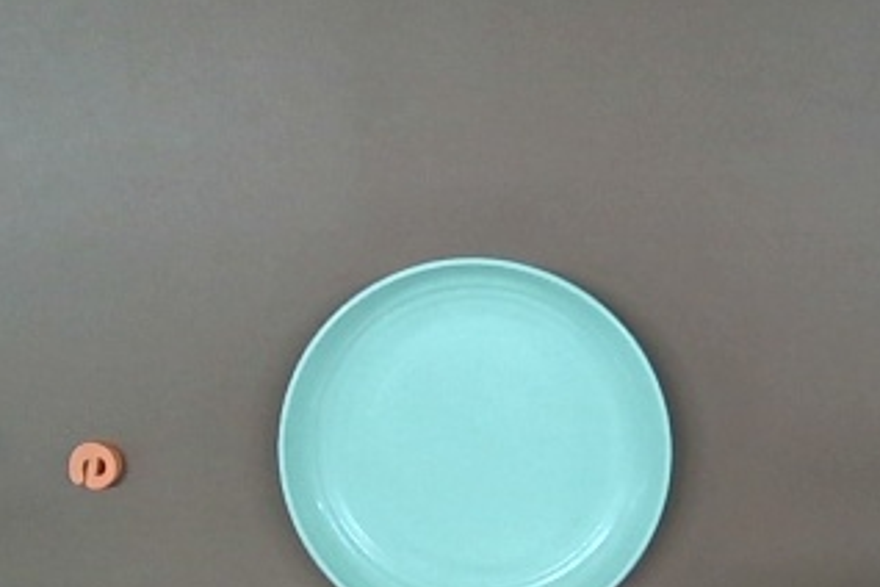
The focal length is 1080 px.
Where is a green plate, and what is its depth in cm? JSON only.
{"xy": [474, 449], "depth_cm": 56.2}
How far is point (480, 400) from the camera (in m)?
0.558
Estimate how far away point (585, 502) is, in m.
0.563
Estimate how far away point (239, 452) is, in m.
0.572
